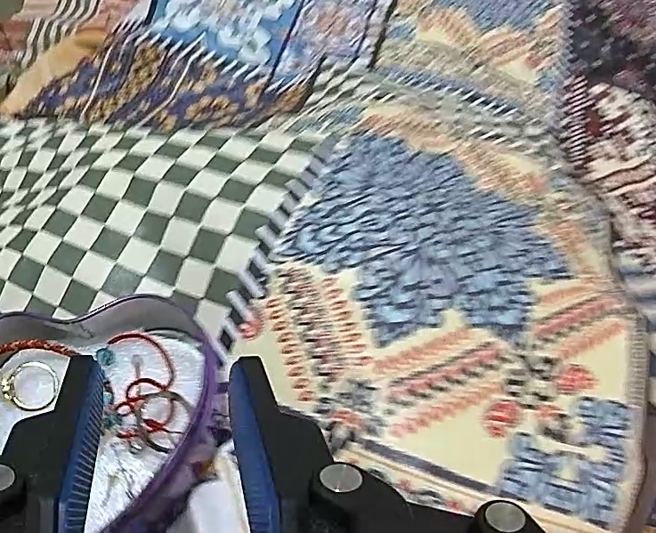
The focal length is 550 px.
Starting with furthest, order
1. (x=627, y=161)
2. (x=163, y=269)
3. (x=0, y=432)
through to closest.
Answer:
(x=627, y=161), (x=163, y=269), (x=0, y=432)

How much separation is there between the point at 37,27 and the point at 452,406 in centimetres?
88.9

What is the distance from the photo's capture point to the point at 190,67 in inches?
16.83

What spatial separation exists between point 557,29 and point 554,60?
0.041 metres

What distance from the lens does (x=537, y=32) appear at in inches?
18.50

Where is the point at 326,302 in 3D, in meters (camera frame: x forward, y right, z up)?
(0.215, -0.001, -0.014)

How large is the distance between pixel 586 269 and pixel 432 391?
114 mm

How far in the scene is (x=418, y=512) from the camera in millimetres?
82

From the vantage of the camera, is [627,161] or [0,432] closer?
[0,432]

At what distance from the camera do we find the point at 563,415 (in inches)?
7.63

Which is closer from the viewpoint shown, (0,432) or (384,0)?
(0,432)

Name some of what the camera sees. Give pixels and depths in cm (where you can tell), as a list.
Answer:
- heart-shaped box [167,331]: 19.3 cm
- gold ring [31,384]

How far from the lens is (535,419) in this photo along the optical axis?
0.632ft

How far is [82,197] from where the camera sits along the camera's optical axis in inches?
9.63

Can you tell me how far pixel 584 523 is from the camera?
16.7 cm

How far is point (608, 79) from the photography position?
44.8 cm

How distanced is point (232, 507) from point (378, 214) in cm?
13.3

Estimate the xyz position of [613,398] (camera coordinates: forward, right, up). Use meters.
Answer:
(0.198, 0.120, -0.052)
